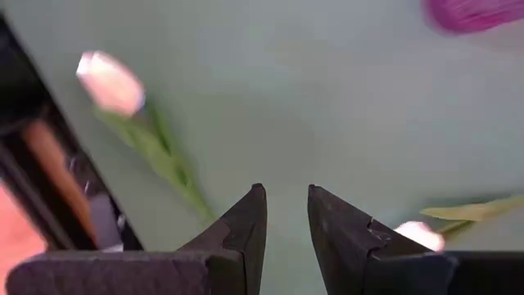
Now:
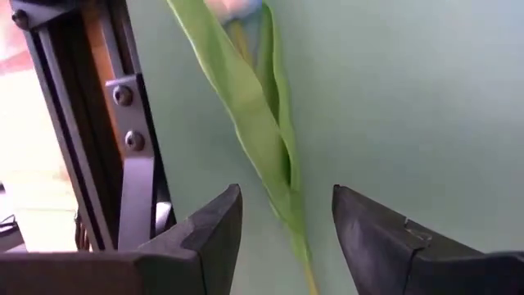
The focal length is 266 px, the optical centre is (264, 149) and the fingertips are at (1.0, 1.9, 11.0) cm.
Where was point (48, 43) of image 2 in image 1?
[3, 147]
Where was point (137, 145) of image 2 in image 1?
[94, 190]
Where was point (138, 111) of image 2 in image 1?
[90, 173]
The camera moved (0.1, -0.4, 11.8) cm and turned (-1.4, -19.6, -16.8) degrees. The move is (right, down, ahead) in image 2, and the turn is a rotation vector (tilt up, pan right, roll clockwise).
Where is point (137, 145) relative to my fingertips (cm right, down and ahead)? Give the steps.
In image 1: (94, 190)
Lens distortion: small
Corrected for the turn = (94, 190) rotated by (1.4, 19.6, 16.8) degrees = (199, 147)
Parallax in x = 199 − 137 = 62 px
Pixels from centre = 199 − 264 = -65 px
Depth = (focal length × move right − pixels from centre × move ahead) / parallax = (266 × 0.1 − (-65) × 11.8) / 62 = (26.6 − (-767)) / 62 = 793.6 / 62 = 12.8 cm
Right of the camera = (x − centre x) × depth / focal length = (137 − 264) × 12.8 / 266 = -6.1 cm
Down from the camera = (y − centre y) × depth / focal length = (145 − 149) × 12.8 / 266 = -0.2 cm
From the fingertips = (right, down, depth) − fingertips = (-6.1, -0.2, 12.8) − (1.0, 1.9, 11.0) = (-7.1, -2.1, 1.8) cm
If I closed now, would that point be between the fingertips? no
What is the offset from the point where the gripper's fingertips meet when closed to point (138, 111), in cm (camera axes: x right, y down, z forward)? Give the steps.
In image 1: (90, 173)
Lens distortion: small
Corrected for the turn = (90, 173) rotated by (1.4, 19.6, 16.8) degrees = (200, 132)
Parallax in x = 200 − 138 = 62 px
Pixels from centre = 200 − 264 = -64 px
Depth = (focal length × move right − pixels from centre × move ahead) / parallax = (266 × 0.1 − (-64) × 11.8) / 62 = (26.6 − (-755.2)) / 62 = 781.8 / 62 = 12.6 cm
Right of the camera = (x − centre x) × depth / focal length = (138 − 264) × 12.6 / 266 = -6.0 cm
Down from the camera = (y − centre y) × depth / focal length = (111 − 149) × 12.6 / 266 = -1.8 cm
From the fingertips = (right, down, depth) − fingertips = (-6.0, -1.8, 12.6) − (1.0, 1.9, 11.0) = (-7.0, -3.7, 1.6) cm
If I closed now, would that point be between the fingertips? no
